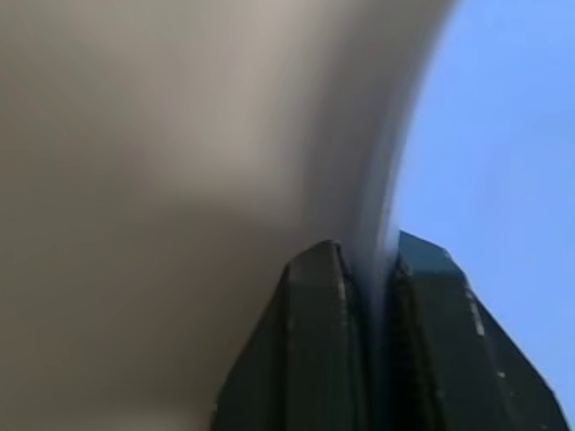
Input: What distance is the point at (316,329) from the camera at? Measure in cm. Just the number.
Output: 6.9
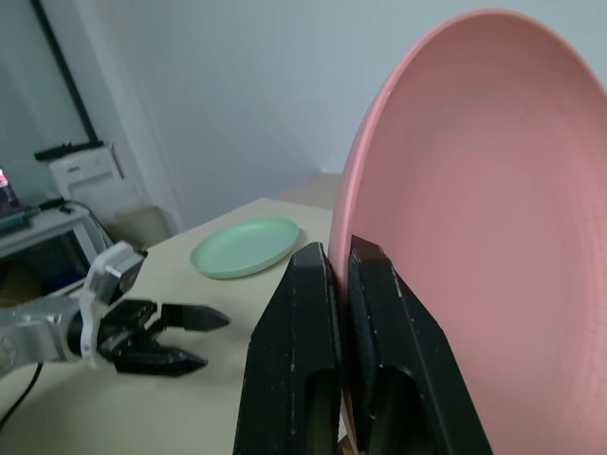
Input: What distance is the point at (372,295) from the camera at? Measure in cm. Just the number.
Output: 6.9
